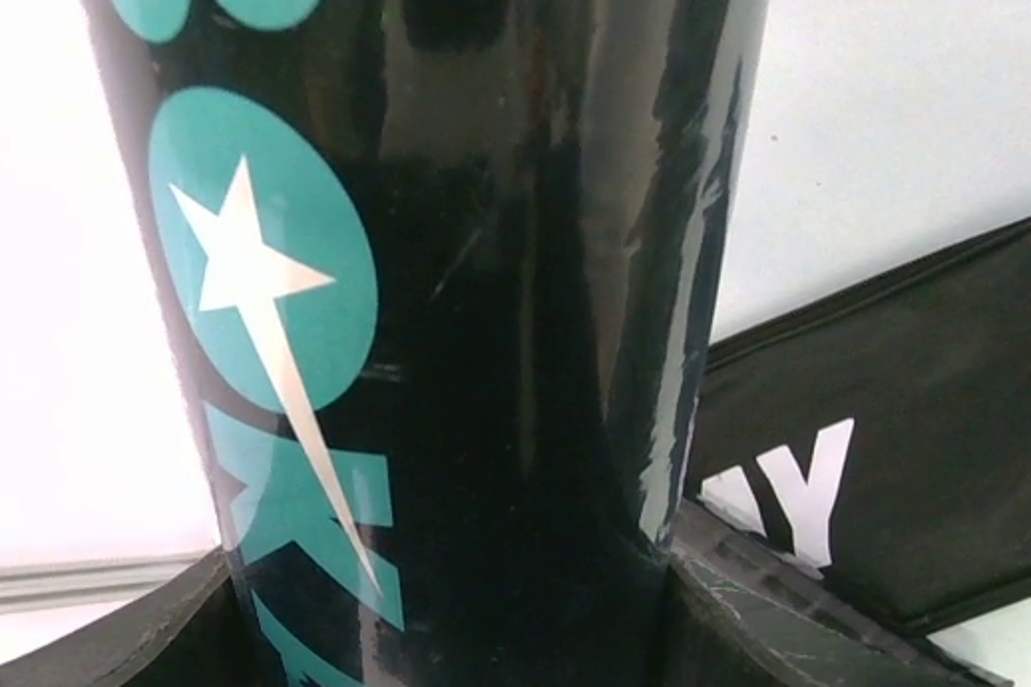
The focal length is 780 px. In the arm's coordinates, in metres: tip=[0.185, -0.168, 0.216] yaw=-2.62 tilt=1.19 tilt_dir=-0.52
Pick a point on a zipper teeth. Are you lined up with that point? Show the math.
Zipper teeth: at (872, 289)
Where the gripper would land if lowered vertically: (903, 510)
Error right in the image ≈ -0.007 m
Error up in the image ≈ 0.078 m
Image right, in the arm's axes = (cos(yaw), sin(yaw)) = (cos(-2.62), sin(-2.62)) = (-0.867, -0.498)
Image up, in the arm's axes = (-sin(yaw), cos(yaw)) = (0.498, -0.867)
Move = error right × image right + error up × image up = -0.007 × (-0.867, -0.498) + 0.078 × (0.498, -0.867) = (0.045, -0.064) m
Goal = tip + move = (0.185, -0.168) + (0.045, -0.064) = (0.230, -0.232) m
Distance to move = √(0.045² + (-0.064)²) = 0.078 m
Lined up (within 0.02 m)? 0.078 ≥ 0.02, so no
